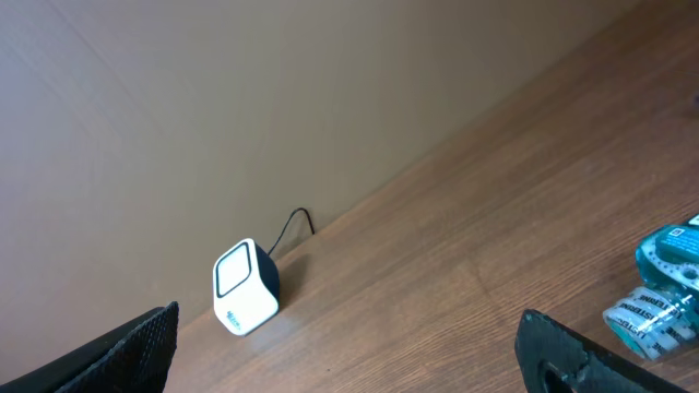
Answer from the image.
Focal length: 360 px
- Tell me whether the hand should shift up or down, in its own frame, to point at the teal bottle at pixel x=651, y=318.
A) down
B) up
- A
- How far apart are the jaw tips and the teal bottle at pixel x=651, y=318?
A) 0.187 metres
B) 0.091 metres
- A
